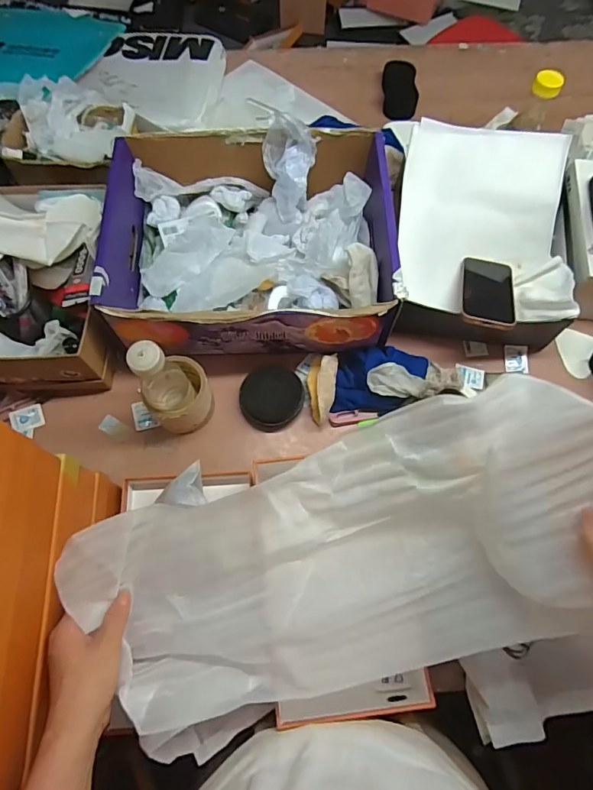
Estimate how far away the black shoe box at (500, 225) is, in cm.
73.5
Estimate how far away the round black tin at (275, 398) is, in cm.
69.0
